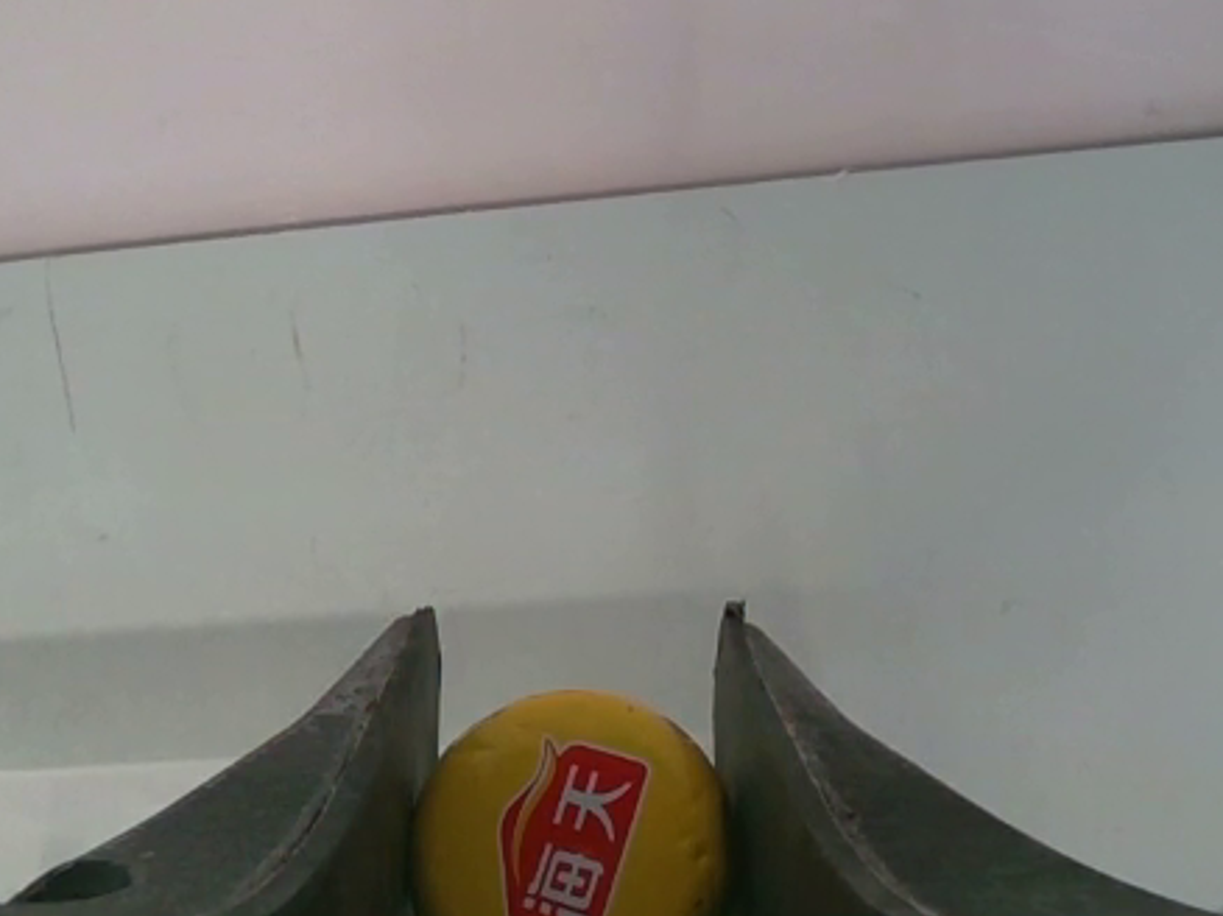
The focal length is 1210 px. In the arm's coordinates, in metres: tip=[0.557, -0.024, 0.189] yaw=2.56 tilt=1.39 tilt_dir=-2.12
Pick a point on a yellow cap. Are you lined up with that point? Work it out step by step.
Yellow cap: at (568, 853)
Where the gripper would land, going straight down: (685, 906)
Gap right in the picture ≈ 0.003 m
Gap up in the picture ≈ -0.029 m, after correcting for the viewing angle (in raw pixels, the point is above the landing spot)
Picture right, in the arm's axes = (cos(yaw), sin(yaw)) = (cos(2.56), sin(2.56)) = (-0.836, 0.549)
Picture up, in the arm's axes = (-sin(yaw), cos(yaw)) = (-0.549, -0.836)
Move = gap right × picture right + gap up × picture up = 0.003 × (-0.836, 0.549) + (-0.029) × (-0.549, -0.836) = (0.013, 0.026) m
Target = tip + move = (0.557, -0.024) + (0.013, 0.026) = (0.570, 0.002) m
Length of the move = √(0.013² + 0.026²) = 0.029 m
Lined up (within 0.02 m)? 0.029 ≥ 0.02, so no
